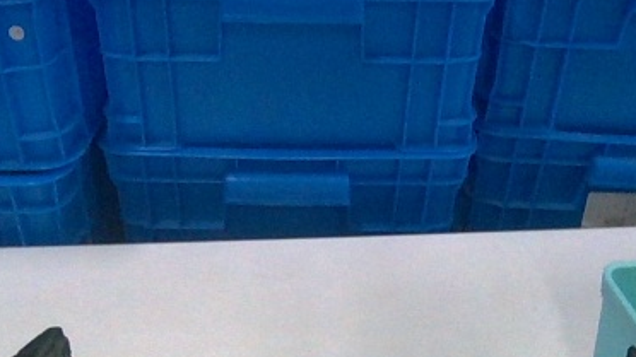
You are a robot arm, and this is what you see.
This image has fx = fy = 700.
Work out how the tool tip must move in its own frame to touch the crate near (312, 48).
0.4 centimetres to the right, 11.1 centimetres down, 42.7 centimetres forward
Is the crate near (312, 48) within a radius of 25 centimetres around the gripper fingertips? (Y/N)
N
